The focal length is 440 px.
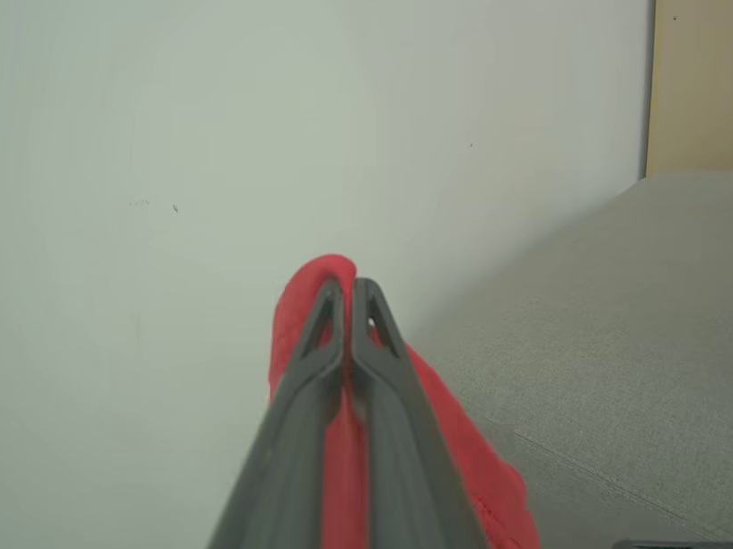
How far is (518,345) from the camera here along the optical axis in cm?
57.2

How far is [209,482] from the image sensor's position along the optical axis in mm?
595

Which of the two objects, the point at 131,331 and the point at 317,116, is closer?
the point at 131,331

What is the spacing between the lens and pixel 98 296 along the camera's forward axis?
1.495ft

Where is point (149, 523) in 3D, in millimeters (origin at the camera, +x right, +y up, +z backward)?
(-281, -326, -543)

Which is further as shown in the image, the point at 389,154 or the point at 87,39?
the point at 389,154

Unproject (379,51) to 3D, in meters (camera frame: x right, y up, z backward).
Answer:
(0.020, 0.327, -0.643)

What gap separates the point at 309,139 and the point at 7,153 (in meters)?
0.345

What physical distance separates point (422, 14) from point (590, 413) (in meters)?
0.609

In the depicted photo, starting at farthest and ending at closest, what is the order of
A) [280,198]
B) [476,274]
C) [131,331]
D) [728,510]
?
[476,274]
[280,198]
[131,331]
[728,510]

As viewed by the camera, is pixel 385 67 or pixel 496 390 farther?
pixel 385 67

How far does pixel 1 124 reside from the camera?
1.213 feet

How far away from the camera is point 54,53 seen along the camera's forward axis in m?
0.386

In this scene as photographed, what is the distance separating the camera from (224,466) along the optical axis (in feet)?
1.987

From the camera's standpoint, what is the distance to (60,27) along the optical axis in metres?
0.385

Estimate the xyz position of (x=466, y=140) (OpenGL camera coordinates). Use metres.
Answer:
(0.188, 0.251, -0.831)

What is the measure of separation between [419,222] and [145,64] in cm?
49.5

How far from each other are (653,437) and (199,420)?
1.700 ft

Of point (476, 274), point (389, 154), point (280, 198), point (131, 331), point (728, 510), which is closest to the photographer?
point (728, 510)

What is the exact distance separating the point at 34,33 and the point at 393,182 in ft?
1.646

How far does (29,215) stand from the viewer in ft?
1.309

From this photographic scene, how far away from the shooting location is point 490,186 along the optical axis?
91.5cm

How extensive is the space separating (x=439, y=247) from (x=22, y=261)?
64.7 cm
